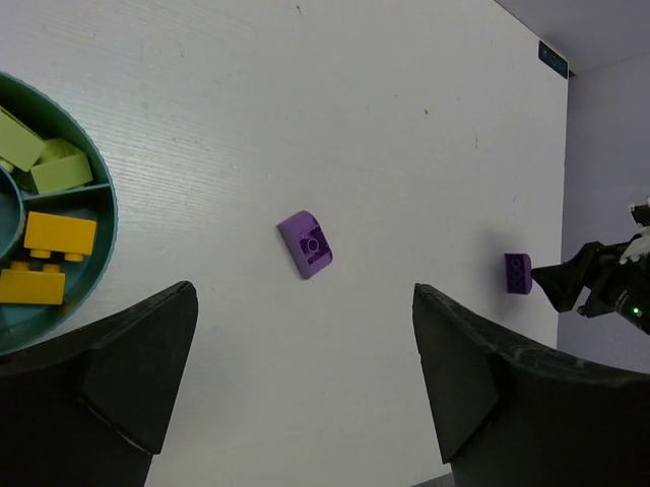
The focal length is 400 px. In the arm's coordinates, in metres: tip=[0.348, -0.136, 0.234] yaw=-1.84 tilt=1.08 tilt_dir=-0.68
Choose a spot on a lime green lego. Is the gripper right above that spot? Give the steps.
Lime green lego: pixel (21, 146)
Going straight down, the gripper lands at: (152, 279)
Gap right in the picture ≈ -0.090 m
Gap up in the picture ≈ 0.073 m
Picture right, in the arm's axes = (cos(yaw), sin(yaw)) = (cos(-1.84), sin(-1.84)) = (-0.266, -0.964)
Picture up, in the arm's axes = (-sin(yaw), cos(yaw)) = (0.964, -0.266)
Move = gap right × picture right + gap up × picture up = -0.090 × (-0.266, -0.964) + 0.073 × (0.964, -0.266) = (0.094, 0.067) m
Goal = tip + move = (0.348, -0.136) + (0.094, 0.067) = (0.442, -0.069) m
Length of the move = √(0.094² + 0.067²) = 0.115 m
Lined up (within 0.02 m)? 0.115 ≥ 0.02, so no
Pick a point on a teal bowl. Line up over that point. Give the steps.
Teal bowl: pixel (93, 202)
Going straight down, the gripper lands at: (152, 279)
Gap right in the picture ≈ -0.053 m
Gap up in the picture ≈ 0.049 m
Picture right, in the arm's axes = (cos(yaw), sin(yaw)) = (cos(-1.84), sin(-1.84)) = (-0.266, -0.964)
Picture up, in the arm's axes = (-sin(yaw), cos(yaw)) = (0.964, -0.266)
Move = gap right × picture right + gap up × picture up = -0.053 × (-0.266, -0.964) + 0.049 × (0.964, -0.266) = (0.061, 0.038) m
Goal = tip + move = (0.348, -0.136) + (0.061, 0.038) = (0.409, -0.098) m
Length of the move = √(0.061² + 0.038²) = 0.072 m
Lined up to begin with (within 0.02 m)? 0.072 ≥ 0.02, so no
